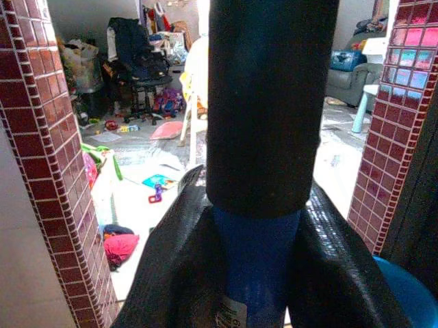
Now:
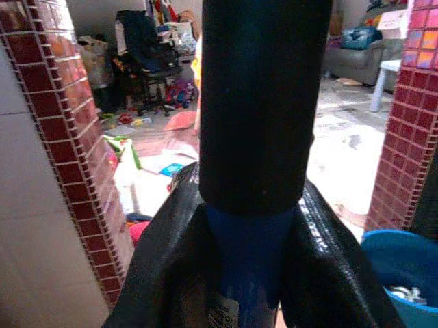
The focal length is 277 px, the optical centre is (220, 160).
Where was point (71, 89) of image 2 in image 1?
[49, 105]
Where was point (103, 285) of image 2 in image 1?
[72, 303]
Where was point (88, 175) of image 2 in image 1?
[62, 192]
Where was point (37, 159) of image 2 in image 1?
[10, 174]
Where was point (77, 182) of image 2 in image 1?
[50, 199]
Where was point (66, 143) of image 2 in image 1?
[41, 159]
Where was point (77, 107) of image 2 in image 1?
[55, 124]
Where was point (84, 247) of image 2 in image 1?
[54, 263]
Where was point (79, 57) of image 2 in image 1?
[61, 71]
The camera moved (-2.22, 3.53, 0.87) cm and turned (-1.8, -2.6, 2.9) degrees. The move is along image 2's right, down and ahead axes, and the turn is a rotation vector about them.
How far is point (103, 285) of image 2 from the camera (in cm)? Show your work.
Match in image 1: (72, 303)
Lens distortion: small
Corrected for the turn = (72, 303) rotated by (1.8, 2.6, -2.9) degrees = (97, 296)
Shift in y = 296 - 285 = 11 px
Pixels from centre = 296 - 160 = 136 px
Depth = (focal length * move down - pixels from centre * move ahead) / shift = (277 * 3.53 - 136 * 0.87) / 11 = (977.81 - 118.32) / 11 = 859.49 / 11 = 78.1 cm
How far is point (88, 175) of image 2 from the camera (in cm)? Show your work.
Match in image 1: (62, 192)
Lens distortion: small
Corrected for the turn = (62, 192) rotated by (1.8, 2.6, -2.9) degrees = (80, 190)
Shift in y = 190 - 175 = 15 px
Pixels from centre = 190 - 160 = 30 px
Depth = (focal length * move down - pixels from centre * move ahead) / shift = (277 * 3.53 - 30 * 0.87) / 15 = (977.81 - 26.1) / 15 = 951.71 / 15 = 63.4 cm
